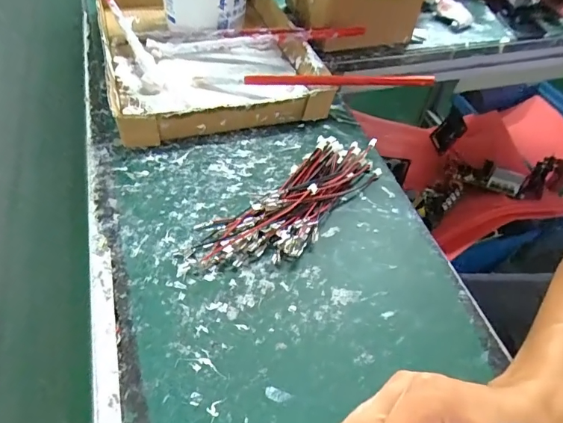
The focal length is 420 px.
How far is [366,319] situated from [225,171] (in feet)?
0.629

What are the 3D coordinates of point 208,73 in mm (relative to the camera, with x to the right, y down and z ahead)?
(-87, -165, 504)

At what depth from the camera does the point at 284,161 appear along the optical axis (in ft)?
1.395

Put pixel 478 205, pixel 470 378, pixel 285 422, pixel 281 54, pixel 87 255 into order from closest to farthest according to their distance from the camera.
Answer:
1. pixel 285 422
2. pixel 470 378
3. pixel 87 255
4. pixel 281 54
5. pixel 478 205

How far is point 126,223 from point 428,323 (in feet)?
0.847

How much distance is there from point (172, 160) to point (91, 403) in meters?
0.226

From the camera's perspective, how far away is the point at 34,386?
0.912ft

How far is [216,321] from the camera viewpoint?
0.307 m

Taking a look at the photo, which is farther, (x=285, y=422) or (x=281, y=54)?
(x=281, y=54)

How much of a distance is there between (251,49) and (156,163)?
0.228 meters

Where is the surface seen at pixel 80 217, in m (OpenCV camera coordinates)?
(-0.174, 0.005, 0.364)

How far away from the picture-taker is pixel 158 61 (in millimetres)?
523

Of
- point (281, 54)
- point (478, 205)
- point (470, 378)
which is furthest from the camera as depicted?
point (478, 205)

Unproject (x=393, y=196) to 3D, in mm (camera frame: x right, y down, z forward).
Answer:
(108, -14, 402)

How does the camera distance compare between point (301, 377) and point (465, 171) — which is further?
point (465, 171)

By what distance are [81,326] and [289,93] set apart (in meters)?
0.329

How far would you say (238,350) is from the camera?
0.963ft

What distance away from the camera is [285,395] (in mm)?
277

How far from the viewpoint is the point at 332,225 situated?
1.229ft

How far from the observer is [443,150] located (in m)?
1.051

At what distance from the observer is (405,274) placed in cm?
34.7

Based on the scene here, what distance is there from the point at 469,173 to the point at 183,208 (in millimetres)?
844

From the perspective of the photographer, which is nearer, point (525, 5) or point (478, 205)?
point (525, 5)
